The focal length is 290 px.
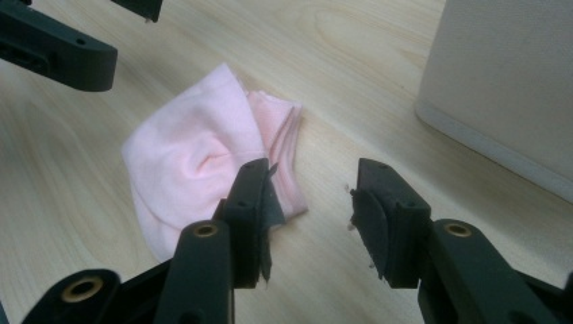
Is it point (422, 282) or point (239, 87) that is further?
point (239, 87)

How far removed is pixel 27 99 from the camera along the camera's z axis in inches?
8.94

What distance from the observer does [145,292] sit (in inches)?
2.39

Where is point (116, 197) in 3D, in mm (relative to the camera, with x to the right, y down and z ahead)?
(-99, 21, 171)

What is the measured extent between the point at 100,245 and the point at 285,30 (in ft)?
0.589

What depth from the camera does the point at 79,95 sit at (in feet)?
0.716

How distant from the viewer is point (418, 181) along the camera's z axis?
0.142 m

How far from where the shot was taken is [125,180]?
0.575 ft

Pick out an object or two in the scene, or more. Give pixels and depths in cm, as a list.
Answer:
- cloth [196,162]: 15.8 cm

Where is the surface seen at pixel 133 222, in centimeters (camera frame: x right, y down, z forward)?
(-8.5, 3.3, 16.2)

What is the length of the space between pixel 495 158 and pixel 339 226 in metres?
0.079

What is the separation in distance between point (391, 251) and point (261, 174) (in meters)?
0.040

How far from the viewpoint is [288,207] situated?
0.483 ft

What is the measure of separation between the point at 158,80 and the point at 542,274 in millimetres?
239

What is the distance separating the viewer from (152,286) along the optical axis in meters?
0.062

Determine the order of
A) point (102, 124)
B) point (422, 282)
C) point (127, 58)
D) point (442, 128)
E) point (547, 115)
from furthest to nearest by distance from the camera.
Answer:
1. point (127, 58)
2. point (102, 124)
3. point (442, 128)
4. point (547, 115)
5. point (422, 282)

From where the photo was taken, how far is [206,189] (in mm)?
150

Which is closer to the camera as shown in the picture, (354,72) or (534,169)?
(534,169)
